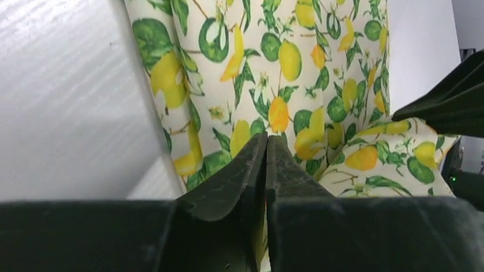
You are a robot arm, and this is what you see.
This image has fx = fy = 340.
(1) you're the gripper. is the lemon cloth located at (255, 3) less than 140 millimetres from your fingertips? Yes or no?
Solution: yes
